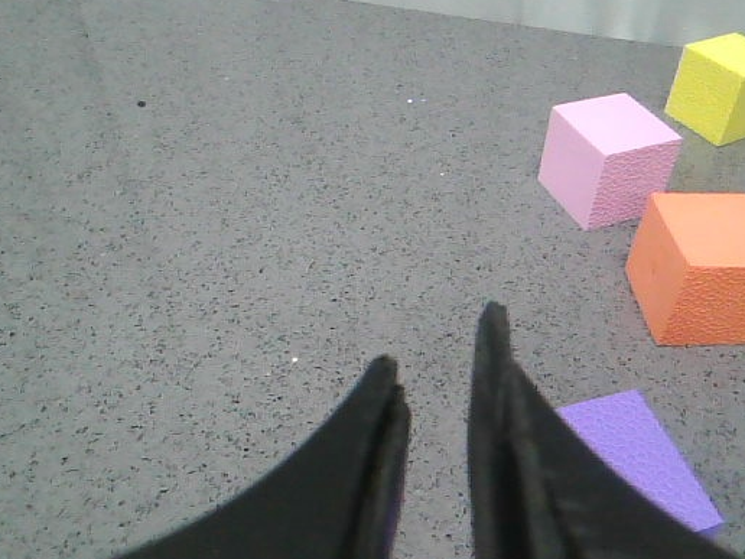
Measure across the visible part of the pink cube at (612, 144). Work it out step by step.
Real size ≈ 8.3 cm
Endpoints: (560, 203), (644, 108)
Apparent size = √((644 − 560)² + (203 − 108)²) = 127 px
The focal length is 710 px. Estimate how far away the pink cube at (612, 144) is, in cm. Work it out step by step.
Distance from the camera = focal length × real size ÷ apparent size = 710 × 8.3 ÷ 127 = 46.4 cm
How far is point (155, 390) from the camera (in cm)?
34.1
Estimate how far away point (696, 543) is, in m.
0.069
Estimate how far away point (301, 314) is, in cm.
38.7
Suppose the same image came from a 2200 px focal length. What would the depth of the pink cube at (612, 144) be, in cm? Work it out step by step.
Distance from the camera = focal length × real size ÷ apparent size = 2200 × 8.3 ÷ 127 = 143.8 cm
